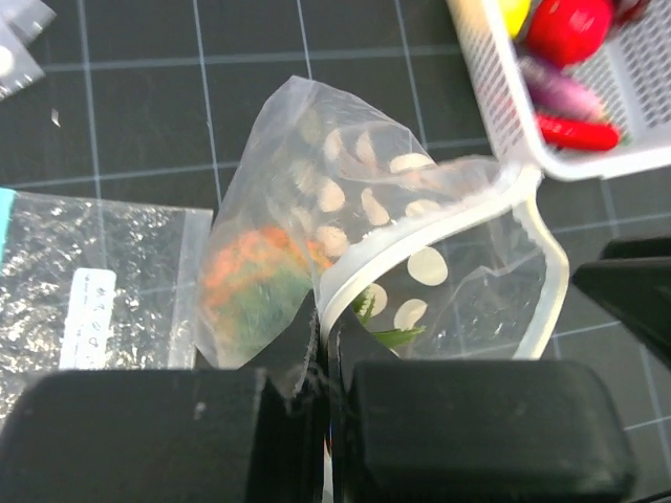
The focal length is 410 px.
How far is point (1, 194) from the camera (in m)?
0.348
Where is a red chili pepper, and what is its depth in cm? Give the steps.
Position in the image: (594, 136)
Opposite edges: (574, 149), (578, 122)
Size in the image = √((578 - 574)² + (149 - 122)²) = 27 px
True size ≈ 2.7 cm
Distance from the camera = focal length · true size / size in the image = 410 · 2.7 / 27 = 41.0 cm
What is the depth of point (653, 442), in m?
0.429
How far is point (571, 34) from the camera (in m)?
0.401
